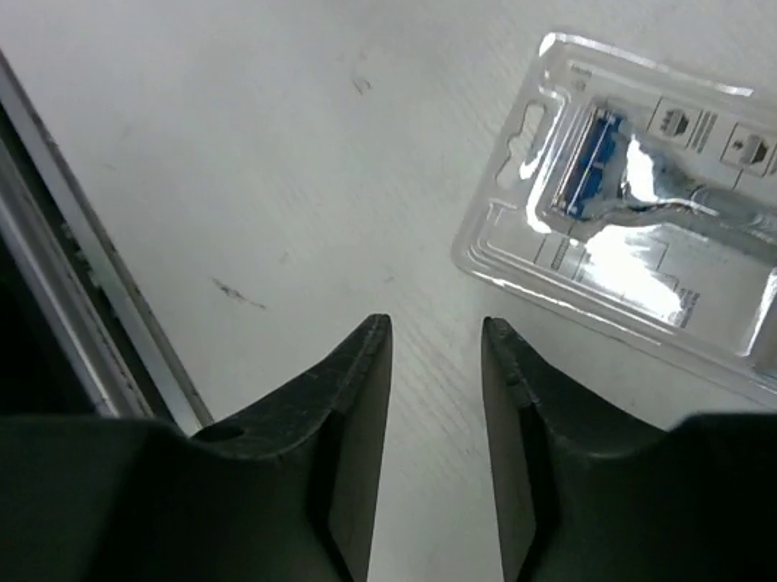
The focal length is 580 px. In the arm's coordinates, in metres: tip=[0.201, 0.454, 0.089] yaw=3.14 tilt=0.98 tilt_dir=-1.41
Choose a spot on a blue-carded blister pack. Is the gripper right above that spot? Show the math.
Blue-carded blister pack: pixel (694, 216)
Where the gripper would land: (478, 313)
Offset right in the image ~ 0.081 m
Offset up in the image ~ 0.035 m
Image right, in the arm's axes = (cos(yaw), sin(yaw)) = (cos(3.14), sin(3.14)) = (-1.000, 0.002)
Image up, in the arm's axes = (-sin(yaw), cos(yaw)) = (-0.002, -1.000)
Move = offset right * image right + offset up * image up = 0.081 * (-1.000, 0.002) + 0.035 * (-0.002, -1.000) = (-0.081, -0.035) m
Target = tip + move = (0.201, 0.454) + (-0.081, -0.035) = (0.120, 0.419) m
Distance to move = sqrt((-0.081)**2 + (-0.035)**2) = 0.088 m
Lined up (within 0.02 m)? 0.088 >= 0.02, so no
